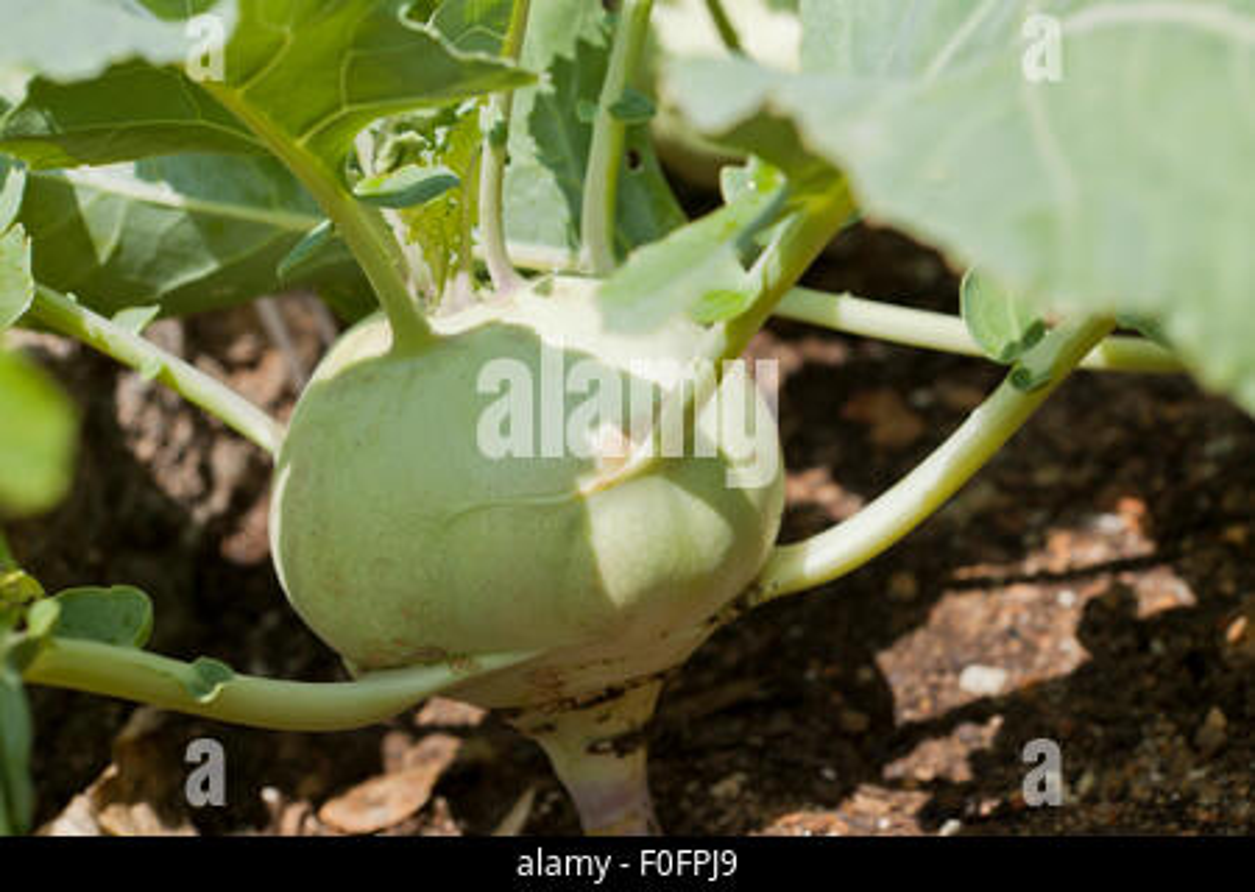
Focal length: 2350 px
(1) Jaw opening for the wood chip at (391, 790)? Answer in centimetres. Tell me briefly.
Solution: I'd say 1.0 cm.
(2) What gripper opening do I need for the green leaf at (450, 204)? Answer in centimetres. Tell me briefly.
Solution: Just about 1.5 cm.
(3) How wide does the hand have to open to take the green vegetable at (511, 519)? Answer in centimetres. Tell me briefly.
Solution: Just about 8.1 cm.
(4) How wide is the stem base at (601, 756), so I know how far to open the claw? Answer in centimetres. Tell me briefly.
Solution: Roughly 1.7 cm.
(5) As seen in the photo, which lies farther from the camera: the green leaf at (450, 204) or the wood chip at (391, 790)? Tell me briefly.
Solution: The wood chip lies farther out.
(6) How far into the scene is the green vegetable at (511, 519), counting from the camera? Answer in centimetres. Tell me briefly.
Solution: Its depth is about 37.1 cm.
